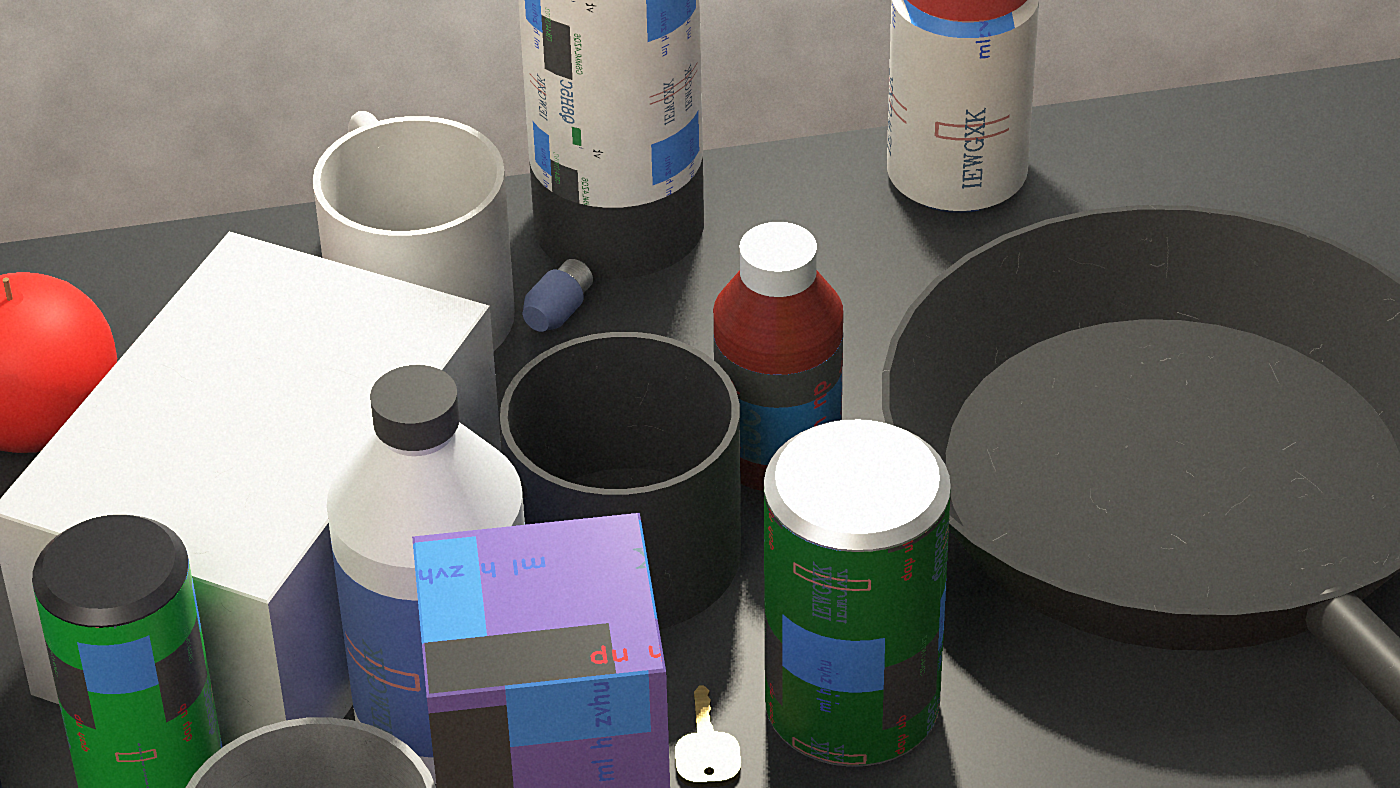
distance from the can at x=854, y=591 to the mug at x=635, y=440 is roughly 0.20 metres
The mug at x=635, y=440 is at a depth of 1.30 metres.
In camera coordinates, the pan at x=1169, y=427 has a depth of 1.32 metres.
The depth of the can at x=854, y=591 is 1.12 metres.
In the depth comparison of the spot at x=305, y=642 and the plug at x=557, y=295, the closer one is the spot at x=305, y=642.
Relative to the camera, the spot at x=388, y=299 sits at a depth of 1.24 metres.
